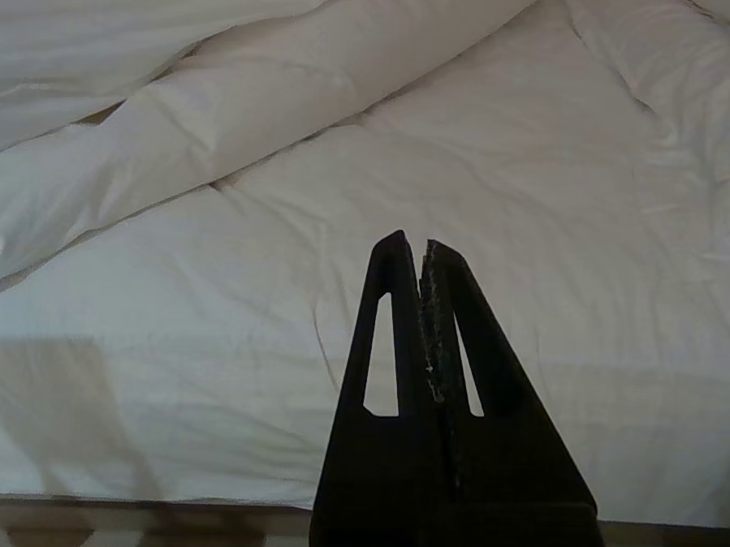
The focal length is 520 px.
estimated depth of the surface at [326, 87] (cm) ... 56.3
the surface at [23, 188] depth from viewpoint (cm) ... 42.4
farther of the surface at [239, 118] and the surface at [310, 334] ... surface at [239, 118]
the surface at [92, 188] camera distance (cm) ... 44.8
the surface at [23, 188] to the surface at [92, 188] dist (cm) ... 4.9
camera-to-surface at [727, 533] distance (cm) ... 43.7
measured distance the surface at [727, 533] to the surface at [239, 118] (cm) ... 57.8
